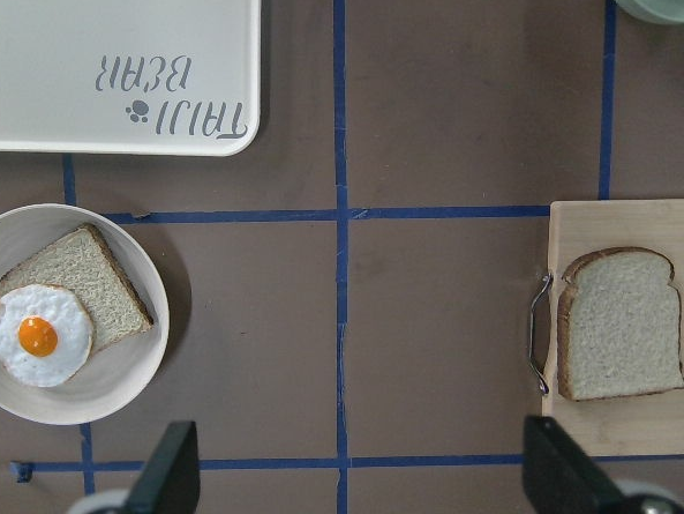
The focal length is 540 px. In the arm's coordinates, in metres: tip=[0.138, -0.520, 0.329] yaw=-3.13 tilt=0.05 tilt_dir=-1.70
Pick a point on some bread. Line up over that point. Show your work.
Bread: pixel (618, 305)
Where the gripper would land: (329, 277)
Offset right in the image ≈ 0.254 m
Offset up in the image ≈ -0.028 m
Image right, in the arm's axes = (cos(yaw), sin(yaw)) = (cos(-3.13), sin(-3.13)) = (-1.000, -0.012)
Image up, in the arm's axes = (-sin(yaw), cos(yaw)) = (0.012, -1.000)
Move = offset right × image right + offset up × image up = 0.254 × (-1.000, -0.012) + (-0.028) × (0.012, -1.000) = (-0.254, 0.025) m
Goal = tip + move = (0.138, -0.520) + (-0.254, 0.025) = (-0.116, -0.495) m
Length of the move = √((-0.254)² + 0.025²) = 0.255 m
Lined up before moving (within 0.02 m)? 0.255 ≥ 0.02, so no
